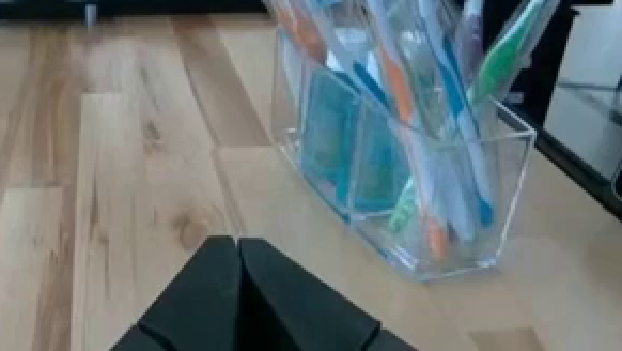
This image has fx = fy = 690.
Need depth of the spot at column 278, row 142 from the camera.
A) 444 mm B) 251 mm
A)

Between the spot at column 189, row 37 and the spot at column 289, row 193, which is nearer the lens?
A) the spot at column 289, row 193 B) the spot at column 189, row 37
A)

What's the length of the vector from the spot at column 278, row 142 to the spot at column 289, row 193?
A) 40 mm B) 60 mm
B)

